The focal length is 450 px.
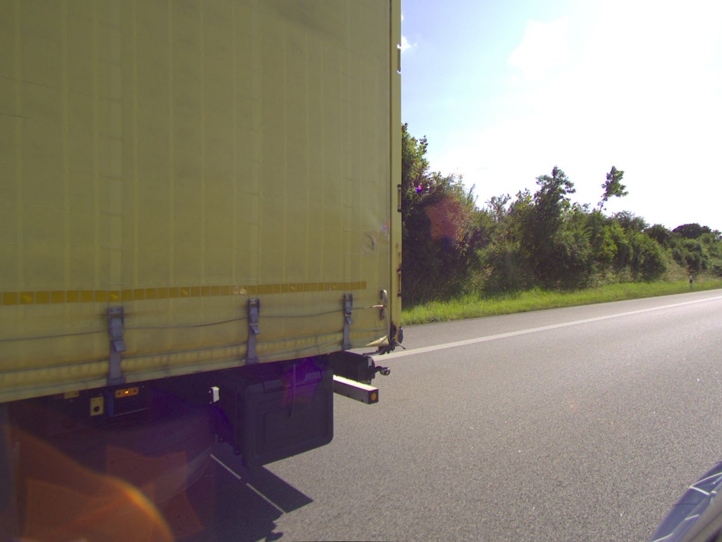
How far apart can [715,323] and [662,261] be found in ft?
104

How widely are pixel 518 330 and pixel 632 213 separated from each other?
138 ft

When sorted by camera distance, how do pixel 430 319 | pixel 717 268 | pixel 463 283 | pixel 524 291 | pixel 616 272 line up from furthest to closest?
pixel 717 268 → pixel 616 272 → pixel 524 291 → pixel 463 283 → pixel 430 319

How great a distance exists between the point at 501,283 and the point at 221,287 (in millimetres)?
20994

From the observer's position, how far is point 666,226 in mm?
51951

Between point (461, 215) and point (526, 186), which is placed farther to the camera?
point (526, 186)

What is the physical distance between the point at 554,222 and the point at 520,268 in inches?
204

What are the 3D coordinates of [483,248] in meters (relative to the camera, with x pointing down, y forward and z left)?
(-1.06, 22.37, -6.05)

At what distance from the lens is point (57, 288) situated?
1.79 metres

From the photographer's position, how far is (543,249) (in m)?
25.4

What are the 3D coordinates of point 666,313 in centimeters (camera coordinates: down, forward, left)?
(134, 1502, -997)

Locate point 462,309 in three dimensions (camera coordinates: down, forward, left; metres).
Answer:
(1.20, 14.64, -3.28)

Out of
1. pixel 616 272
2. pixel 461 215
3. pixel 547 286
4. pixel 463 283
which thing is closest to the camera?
pixel 461 215

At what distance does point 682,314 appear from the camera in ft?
48.7

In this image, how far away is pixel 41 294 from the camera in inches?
68.8

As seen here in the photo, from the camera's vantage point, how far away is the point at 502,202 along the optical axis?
31.0m

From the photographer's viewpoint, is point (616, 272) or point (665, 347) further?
point (616, 272)

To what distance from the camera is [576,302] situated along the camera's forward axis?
19.5m

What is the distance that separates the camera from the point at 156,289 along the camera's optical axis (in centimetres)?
205

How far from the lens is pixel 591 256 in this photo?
29.3 meters

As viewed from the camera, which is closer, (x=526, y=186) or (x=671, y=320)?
(x=671, y=320)

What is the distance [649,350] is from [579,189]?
66.1ft

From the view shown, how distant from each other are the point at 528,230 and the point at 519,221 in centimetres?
70
